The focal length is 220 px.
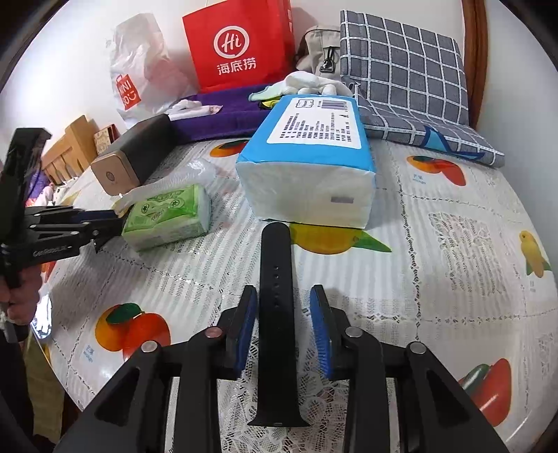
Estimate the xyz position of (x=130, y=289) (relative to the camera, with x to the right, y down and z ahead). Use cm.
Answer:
(-12.4, 4.3, 13.8)

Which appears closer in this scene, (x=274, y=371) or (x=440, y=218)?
(x=274, y=371)

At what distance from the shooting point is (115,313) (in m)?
0.124

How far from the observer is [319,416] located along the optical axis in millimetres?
80

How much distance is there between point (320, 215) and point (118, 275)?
0.593 feet

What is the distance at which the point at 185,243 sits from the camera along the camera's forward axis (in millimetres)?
160

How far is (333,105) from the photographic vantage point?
0.176 metres

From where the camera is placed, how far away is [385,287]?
122 millimetres

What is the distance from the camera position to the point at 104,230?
0.151 meters

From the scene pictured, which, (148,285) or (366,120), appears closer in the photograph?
(148,285)

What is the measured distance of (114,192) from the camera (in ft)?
0.760

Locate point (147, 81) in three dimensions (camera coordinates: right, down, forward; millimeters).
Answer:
(-314, -359, 319)

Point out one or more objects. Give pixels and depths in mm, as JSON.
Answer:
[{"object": "blue tissue pack", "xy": [307, 167], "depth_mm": 122}, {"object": "black strap", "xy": [277, 314], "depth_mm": 114}, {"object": "checked cushion", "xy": [401, 70], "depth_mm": 253}, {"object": "table", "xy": [453, 244], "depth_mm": 134}]

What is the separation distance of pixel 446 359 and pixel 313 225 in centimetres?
13.4

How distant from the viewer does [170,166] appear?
255 millimetres

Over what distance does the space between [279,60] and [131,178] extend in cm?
37.4

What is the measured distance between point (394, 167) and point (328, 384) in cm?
20.9
